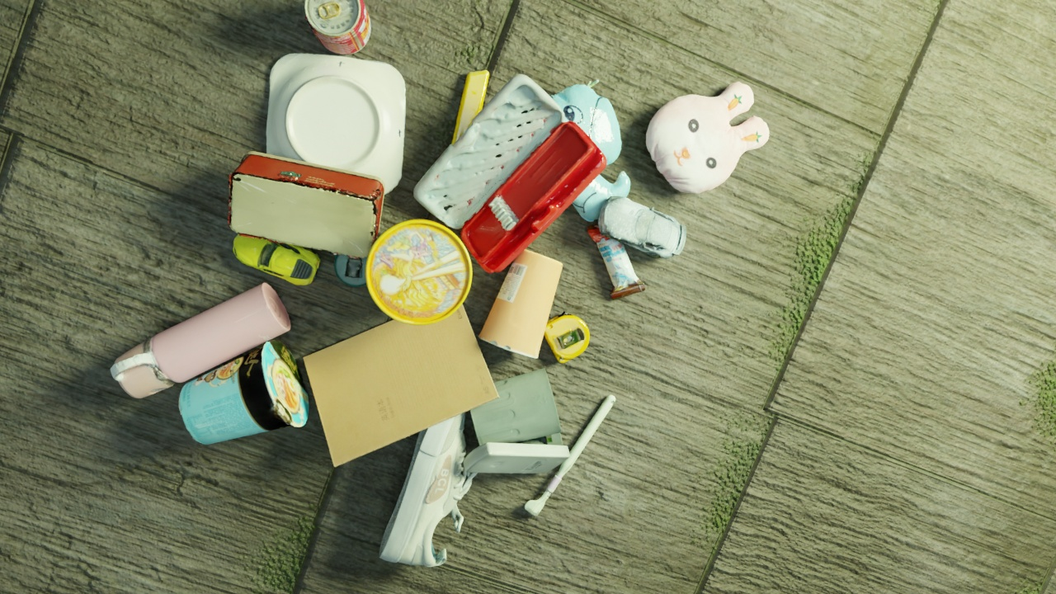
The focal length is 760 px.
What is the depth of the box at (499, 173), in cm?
89.9
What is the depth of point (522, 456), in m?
0.935
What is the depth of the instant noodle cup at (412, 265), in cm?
89.6
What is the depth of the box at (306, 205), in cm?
87.9
